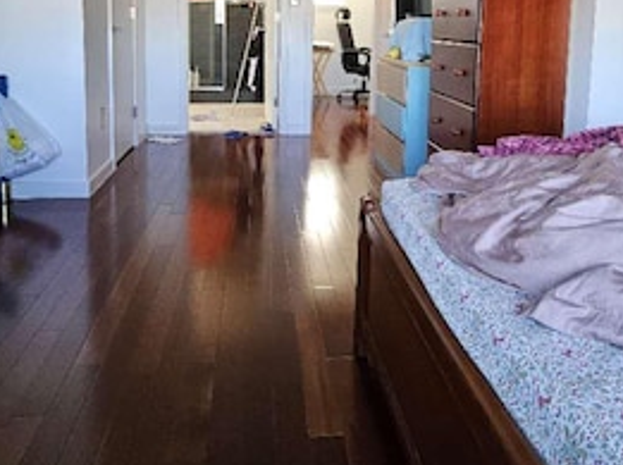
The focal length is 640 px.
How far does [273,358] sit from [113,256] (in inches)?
43.5

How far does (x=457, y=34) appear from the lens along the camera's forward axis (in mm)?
3046

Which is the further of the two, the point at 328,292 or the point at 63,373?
the point at 328,292

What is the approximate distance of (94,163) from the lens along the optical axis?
3843 mm

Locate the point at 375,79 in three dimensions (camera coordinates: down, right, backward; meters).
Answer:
(-1.25, 0.52, -4.98)

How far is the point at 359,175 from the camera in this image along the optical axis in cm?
429

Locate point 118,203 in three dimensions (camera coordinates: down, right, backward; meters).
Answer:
(-0.19, -1.06, -3.60)

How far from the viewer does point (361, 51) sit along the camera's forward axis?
24.4 feet

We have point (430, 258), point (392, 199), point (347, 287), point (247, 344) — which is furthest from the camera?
point (347, 287)

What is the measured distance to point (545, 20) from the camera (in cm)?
273

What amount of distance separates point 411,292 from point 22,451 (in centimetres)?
99

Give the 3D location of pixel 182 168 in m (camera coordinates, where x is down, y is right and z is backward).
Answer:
(-0.48, -0.88, -4.42)

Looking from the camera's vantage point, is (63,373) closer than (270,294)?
Yes

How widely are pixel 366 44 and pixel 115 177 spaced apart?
5.12 m

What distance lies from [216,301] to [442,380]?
1309 millimetres

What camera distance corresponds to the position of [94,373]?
77.4 inches

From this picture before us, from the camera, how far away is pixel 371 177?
426cm

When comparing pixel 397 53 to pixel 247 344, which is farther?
pixel 397 53

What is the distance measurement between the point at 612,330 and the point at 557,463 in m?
0.22

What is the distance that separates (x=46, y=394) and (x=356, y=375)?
85 centimetres

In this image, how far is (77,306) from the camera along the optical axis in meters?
2.37

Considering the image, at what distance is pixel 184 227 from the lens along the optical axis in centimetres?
320

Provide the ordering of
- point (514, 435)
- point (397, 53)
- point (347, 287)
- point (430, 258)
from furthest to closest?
point (397, 53)
point (347, 287)
point (430, 258)
point (514, 435)
